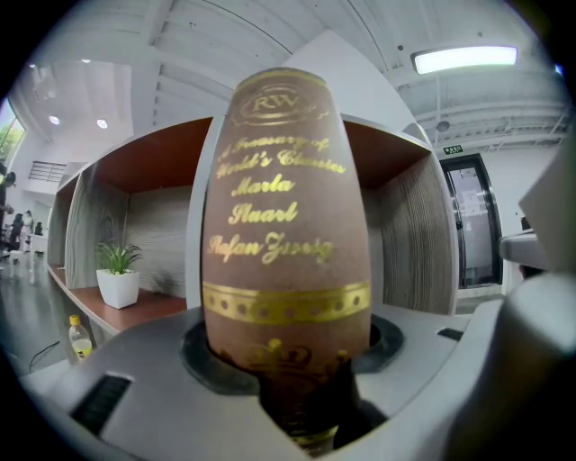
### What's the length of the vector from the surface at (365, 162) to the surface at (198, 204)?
roughly 19.9 centimeters

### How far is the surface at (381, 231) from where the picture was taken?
roughly 23.2 centimeters

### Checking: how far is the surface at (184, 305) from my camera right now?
roughly 15.6 centimeters

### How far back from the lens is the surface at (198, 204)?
roughly 7.8 centimeters

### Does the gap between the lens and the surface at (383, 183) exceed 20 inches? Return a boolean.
false

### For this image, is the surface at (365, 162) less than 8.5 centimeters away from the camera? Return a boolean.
false

